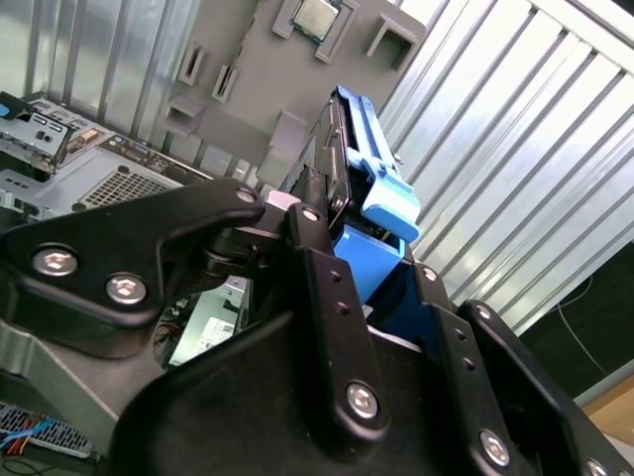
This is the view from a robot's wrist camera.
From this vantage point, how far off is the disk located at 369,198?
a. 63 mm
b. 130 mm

b. 130 mm

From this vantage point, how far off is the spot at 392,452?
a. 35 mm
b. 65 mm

b. 65 mm

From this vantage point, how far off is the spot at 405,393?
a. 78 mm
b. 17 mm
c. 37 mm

a. 78 mm

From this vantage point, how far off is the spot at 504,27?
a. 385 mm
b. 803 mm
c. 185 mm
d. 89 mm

a. 385 mm

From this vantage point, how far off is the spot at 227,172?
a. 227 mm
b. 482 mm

b. 482 mm

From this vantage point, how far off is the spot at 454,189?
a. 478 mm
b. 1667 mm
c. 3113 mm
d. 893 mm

a. 478 mm

